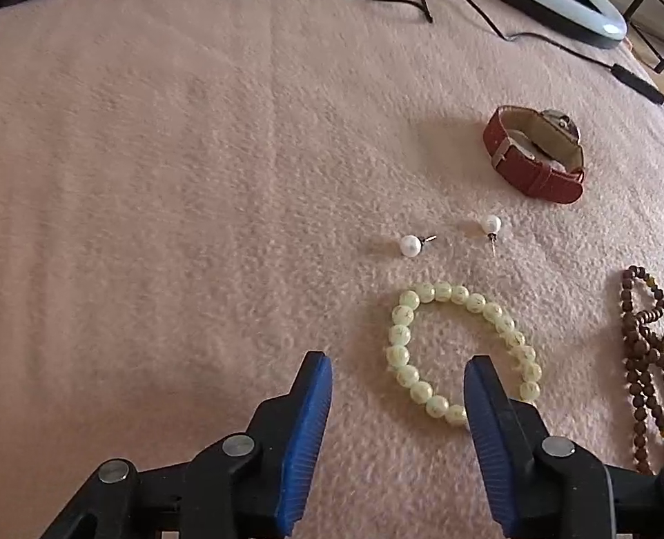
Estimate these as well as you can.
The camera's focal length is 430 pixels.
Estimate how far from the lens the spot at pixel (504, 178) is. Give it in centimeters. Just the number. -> 19.9
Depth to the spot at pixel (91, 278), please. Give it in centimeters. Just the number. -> 13.6
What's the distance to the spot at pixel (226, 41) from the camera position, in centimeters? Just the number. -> 20.6
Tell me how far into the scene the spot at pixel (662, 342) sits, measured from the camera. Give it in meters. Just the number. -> 0.161
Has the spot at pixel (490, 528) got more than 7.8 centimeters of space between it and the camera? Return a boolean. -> true
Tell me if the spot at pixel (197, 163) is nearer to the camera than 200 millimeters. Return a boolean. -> true
